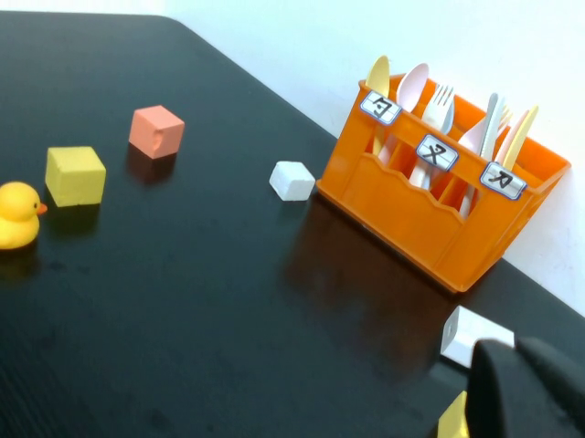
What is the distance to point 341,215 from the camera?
0.60 metres

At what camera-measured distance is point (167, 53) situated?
767mm

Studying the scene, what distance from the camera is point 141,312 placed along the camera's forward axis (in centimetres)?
39.9

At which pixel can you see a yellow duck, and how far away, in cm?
(16, 214), 39.1 cm

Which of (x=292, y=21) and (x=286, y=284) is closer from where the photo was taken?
(x=286, y=284)

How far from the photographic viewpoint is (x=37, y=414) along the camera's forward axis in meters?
0.32

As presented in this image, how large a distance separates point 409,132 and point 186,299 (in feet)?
0.87

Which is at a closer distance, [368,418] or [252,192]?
[368,418]

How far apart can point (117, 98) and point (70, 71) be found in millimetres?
64

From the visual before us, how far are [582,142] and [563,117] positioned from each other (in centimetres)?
3.3

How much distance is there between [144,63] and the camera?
2.351 feet

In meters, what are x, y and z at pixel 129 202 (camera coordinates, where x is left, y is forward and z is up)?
(0.142, 0.490, 0.025)

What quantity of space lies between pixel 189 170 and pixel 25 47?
10.19 inches

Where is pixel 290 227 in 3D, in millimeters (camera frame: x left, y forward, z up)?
(1, 550, 3)

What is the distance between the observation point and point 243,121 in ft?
2.27

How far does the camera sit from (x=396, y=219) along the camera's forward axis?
1.876 feet

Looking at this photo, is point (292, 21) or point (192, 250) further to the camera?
point (292, 21)

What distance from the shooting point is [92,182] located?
45.9 centimetres
